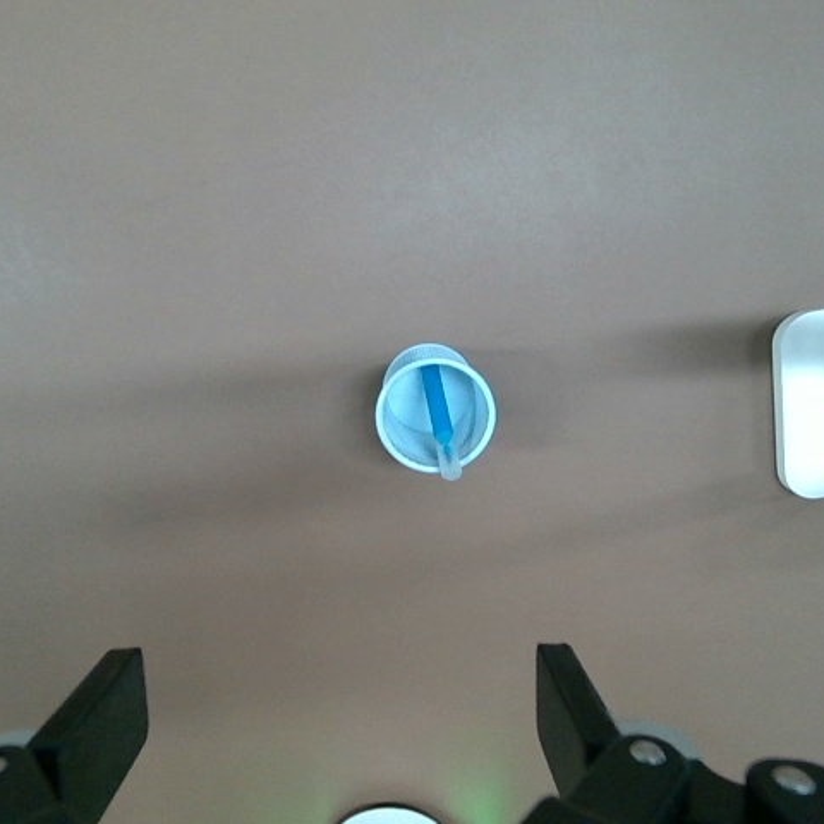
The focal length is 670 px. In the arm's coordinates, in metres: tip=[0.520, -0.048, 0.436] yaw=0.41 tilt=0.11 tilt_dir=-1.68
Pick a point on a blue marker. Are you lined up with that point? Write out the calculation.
Blue marker: pixel (442, 412)
Going straight down, the gripper lands at: (394, 380)
Offset right in the picture ~ 0.041 m
Offset up in the picture ~ -0.024 m
Picture right, in the arm's axes = (cos(yaw), sin(yaw)) = (cos(0.41), sin(0.41)) = (0.917, 0.399)
Picture up, in the arm's axes = (-sin(yaw), cos(yaw)) = (-0.399, 0.917)
Move = offset right * picture right + offset up * picture up = 0.041 * (0.917, 0.399) + (-0.024) * (-0.399, 0.917) = (0.047, -0.006) m
New position = tip + move = (0.520, -0.048) + (0.047, -0.006) = (0.567, -0.054) m
Length of the move = sqrt(0.047**2 + (-0.006)**2) = 0.047 m
Lined up (within 0.02 m)? 0.047 >= 0.02, so no
